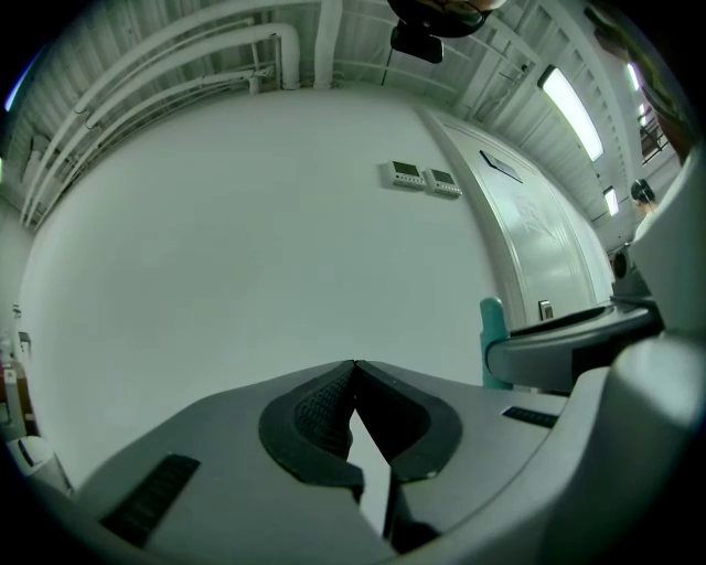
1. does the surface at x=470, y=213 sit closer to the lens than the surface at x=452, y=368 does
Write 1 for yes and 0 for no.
0
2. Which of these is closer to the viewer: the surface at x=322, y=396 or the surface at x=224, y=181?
The surface at x=322, y=396 sits closer.
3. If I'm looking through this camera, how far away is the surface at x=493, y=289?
Looks like 31.5 centimetres.
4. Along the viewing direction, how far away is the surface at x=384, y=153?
Approximately 40.0 centimetres.
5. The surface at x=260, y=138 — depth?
Close to 36.4 centimetres.
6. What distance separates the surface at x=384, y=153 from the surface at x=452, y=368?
Looks like 53.9 centimetres.
